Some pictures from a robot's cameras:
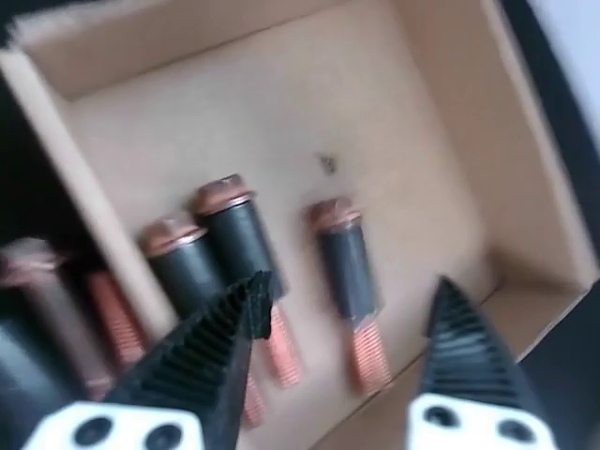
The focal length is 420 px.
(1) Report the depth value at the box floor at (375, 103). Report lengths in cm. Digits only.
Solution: 19.9
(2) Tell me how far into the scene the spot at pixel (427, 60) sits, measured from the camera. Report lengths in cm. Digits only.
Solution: 20.4
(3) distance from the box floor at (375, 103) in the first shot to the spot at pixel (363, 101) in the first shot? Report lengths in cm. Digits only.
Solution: 0.7
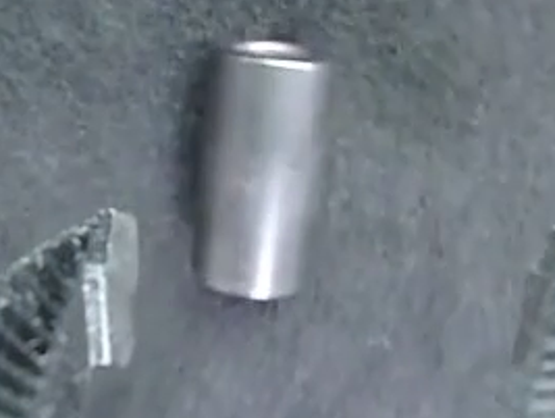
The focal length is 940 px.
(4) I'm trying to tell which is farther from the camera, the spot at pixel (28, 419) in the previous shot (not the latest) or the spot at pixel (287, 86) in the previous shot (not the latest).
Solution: spot at pixel (287, 86) in the previous shot (not the latest)
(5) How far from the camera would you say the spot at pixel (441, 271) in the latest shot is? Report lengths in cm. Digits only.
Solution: 15.6
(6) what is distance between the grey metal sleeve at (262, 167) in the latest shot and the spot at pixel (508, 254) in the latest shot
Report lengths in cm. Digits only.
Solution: 4.1
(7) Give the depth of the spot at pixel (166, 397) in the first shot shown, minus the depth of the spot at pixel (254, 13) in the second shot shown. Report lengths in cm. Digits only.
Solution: -5.6
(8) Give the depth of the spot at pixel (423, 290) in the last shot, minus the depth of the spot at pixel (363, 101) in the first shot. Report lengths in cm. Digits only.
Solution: -3.9
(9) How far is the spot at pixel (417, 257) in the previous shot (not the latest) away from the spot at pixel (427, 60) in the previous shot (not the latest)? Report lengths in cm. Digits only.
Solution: 9.4
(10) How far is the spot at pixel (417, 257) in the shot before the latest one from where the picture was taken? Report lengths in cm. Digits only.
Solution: 20.2
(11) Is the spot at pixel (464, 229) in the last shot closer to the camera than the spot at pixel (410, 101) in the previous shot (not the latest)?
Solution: Yes.
